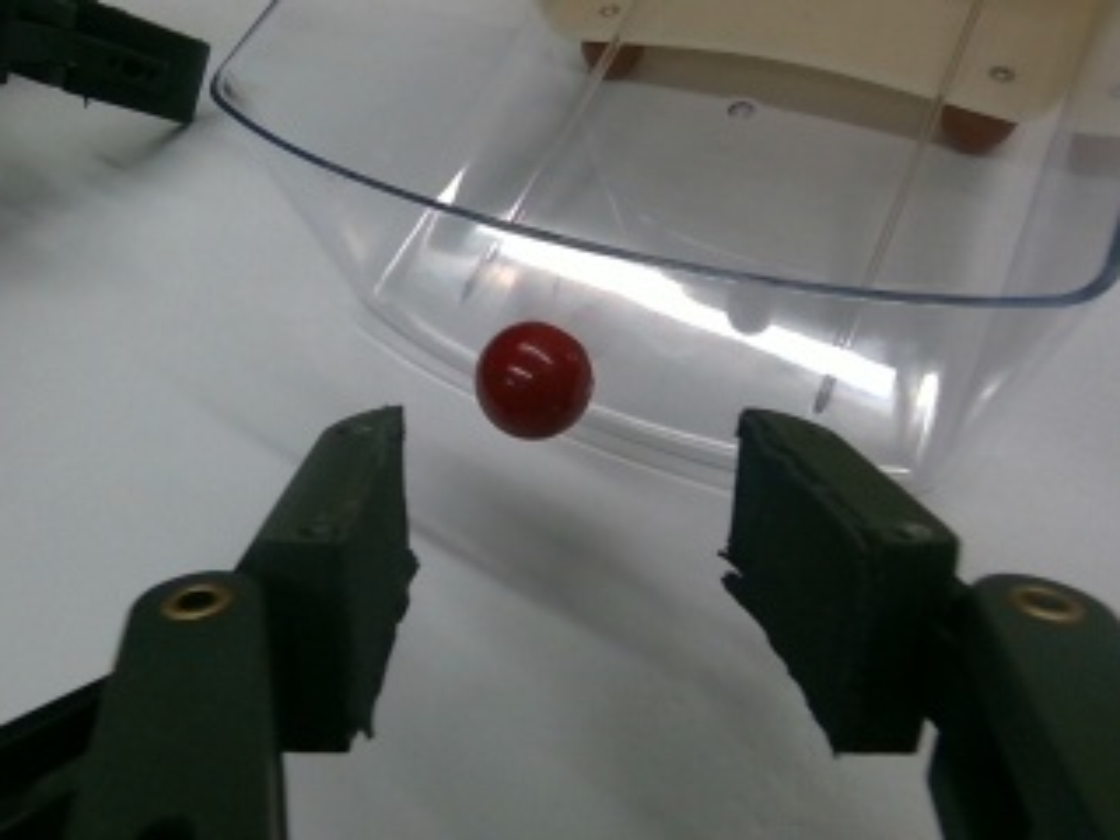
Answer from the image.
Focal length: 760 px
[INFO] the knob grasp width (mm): 17
